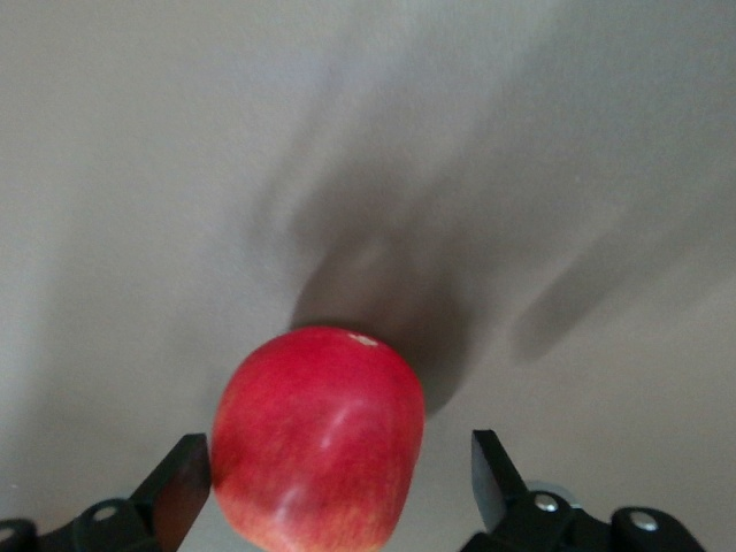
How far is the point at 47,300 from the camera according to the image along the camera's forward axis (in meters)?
0.194

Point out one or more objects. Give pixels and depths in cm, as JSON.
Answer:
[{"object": "apple", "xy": [319, 455], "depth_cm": 12.5}]

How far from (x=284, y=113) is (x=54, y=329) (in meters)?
0.148

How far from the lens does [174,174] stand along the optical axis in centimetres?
16.4

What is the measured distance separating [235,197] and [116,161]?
0.047 meters

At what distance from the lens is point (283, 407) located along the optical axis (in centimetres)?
13.0

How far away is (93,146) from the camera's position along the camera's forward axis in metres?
0.164

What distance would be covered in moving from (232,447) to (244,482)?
1.1 cm

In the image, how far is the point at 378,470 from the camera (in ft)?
0.424

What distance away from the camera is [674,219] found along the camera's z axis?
14.8cm

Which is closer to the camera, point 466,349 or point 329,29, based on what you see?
point 329,29

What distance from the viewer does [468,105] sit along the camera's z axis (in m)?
0.143

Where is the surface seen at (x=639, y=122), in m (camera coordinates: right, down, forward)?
(0.084, -0.049, 0.138)

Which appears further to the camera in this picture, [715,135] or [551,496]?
[715,135]

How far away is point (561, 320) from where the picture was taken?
0.166m

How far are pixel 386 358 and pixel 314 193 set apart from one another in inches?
2.51

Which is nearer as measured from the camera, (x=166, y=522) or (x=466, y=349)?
(x=166, y=522)

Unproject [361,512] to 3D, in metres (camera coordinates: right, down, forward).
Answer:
(-0.003, 0.066, 0.125)
